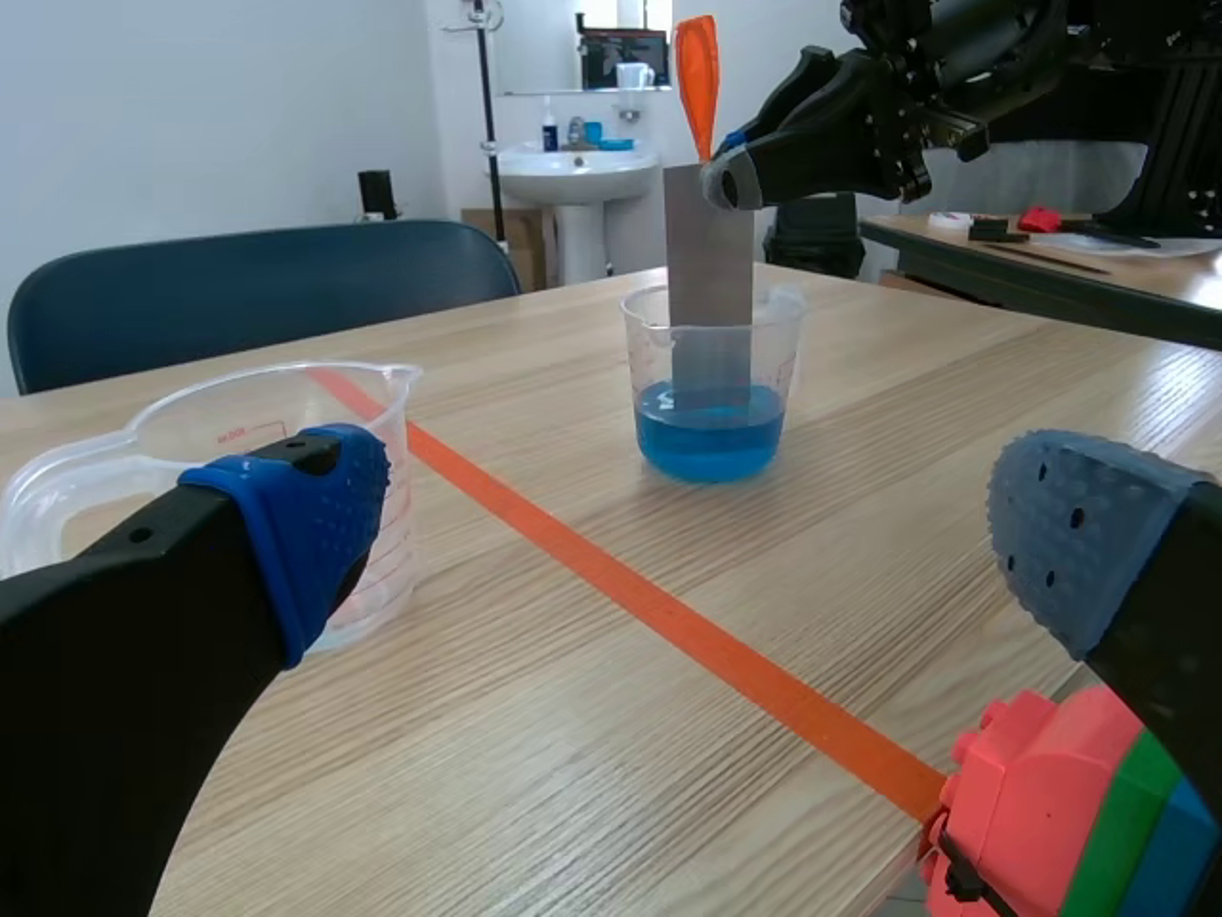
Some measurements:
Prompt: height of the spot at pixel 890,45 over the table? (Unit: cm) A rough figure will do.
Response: 20 cm.

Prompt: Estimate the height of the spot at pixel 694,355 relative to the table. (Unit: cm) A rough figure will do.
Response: 7 cm.

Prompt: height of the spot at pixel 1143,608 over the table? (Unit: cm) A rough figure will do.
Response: 13 cm.

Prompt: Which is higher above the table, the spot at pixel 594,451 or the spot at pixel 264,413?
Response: The spot at pixel 264,413.

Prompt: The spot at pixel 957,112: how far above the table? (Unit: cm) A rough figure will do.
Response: 17 cm.

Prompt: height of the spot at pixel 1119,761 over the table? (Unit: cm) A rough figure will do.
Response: 6 cm.

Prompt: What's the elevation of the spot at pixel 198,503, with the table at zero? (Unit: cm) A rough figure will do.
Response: 15 cm.

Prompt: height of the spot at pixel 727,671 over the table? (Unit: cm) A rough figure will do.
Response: 0 cm.

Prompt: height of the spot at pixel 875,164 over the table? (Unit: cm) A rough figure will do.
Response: 15 cm.

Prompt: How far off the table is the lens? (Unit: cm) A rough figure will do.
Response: 18 cm.

